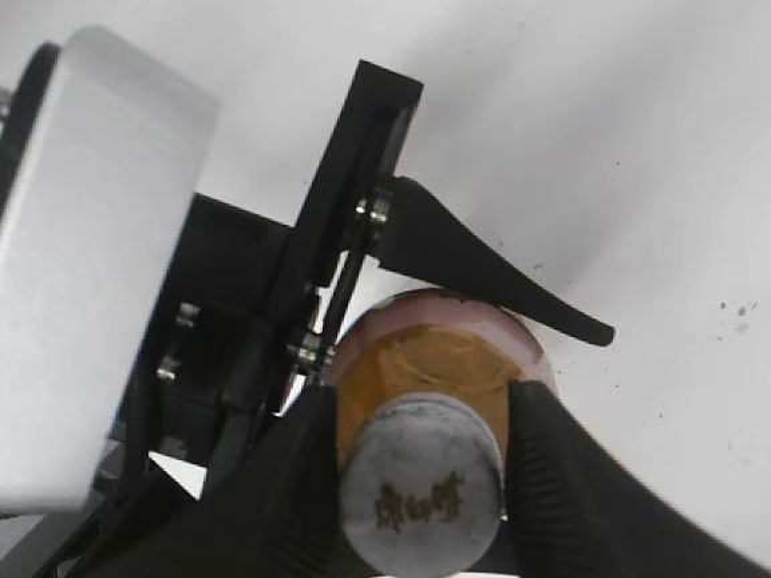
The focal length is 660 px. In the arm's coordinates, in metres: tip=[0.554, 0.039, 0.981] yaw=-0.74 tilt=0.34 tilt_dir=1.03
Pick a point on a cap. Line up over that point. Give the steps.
Cap: at (420, 502)
Where the gripper would land: (425, 434)
Gap right in the picture ≈ -0.001 m
Gap up in the picture ≈ -0.008 m
Picture right, in the arm's axes = (cos(yaw), sin(yaw)) = (cos(-0.74), sin(-0.74)) = (0.738, -0.674)
Picture up, in the arm's axes = (-sin(yaw), cos(yaw)) = (0.674, 0.738)
Move = gap right · picture right + gap up · picture up = -0.001 · (0.738, -0.674) + (-0.008) · (0.674, 0.738) = (-0.006, -0.005) m
Goal = tip + move = (0.554, 0.039) + (-0.006, -0.005) = (0.548, 0.034) m
Length of the move = √((-0.006)² + (-0.005)²) = 0.008 m
Lined up before the move (within 0.02 m)? 0.008 < 0.02, so yes
